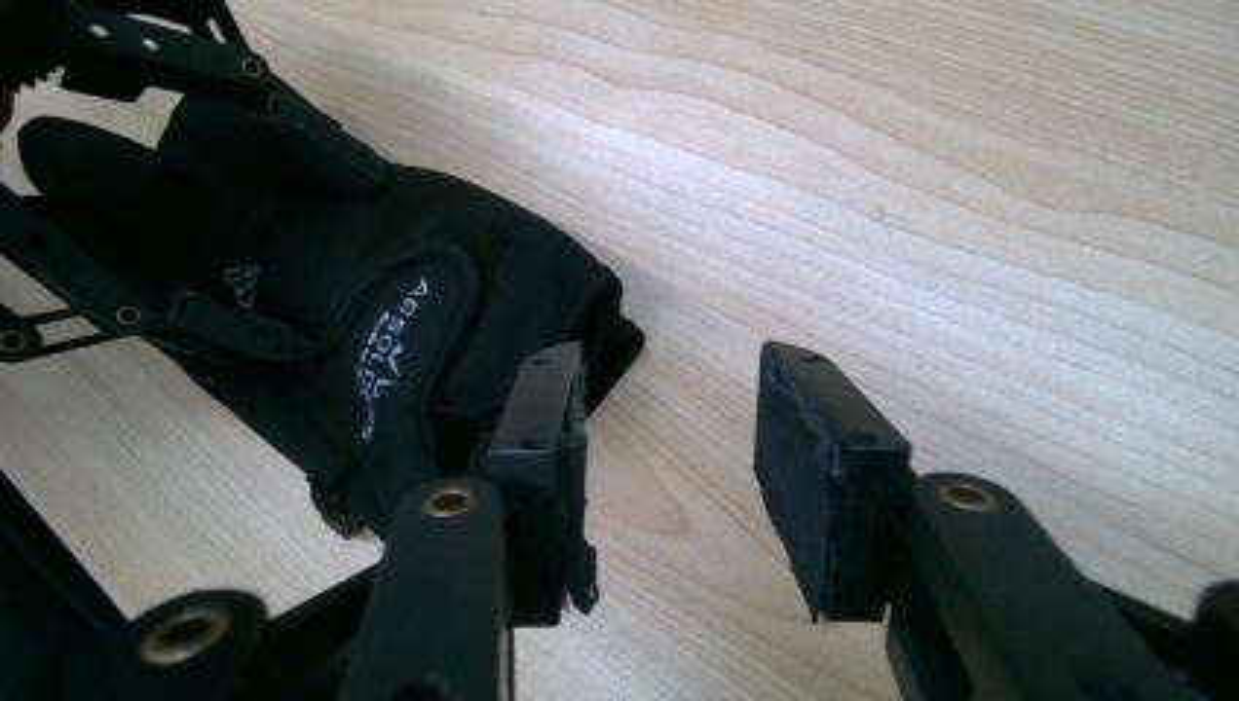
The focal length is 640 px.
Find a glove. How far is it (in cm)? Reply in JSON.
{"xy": [425, 281], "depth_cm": 16.5}
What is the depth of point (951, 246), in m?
0.171
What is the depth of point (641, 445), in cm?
17.3
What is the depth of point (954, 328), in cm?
16.4
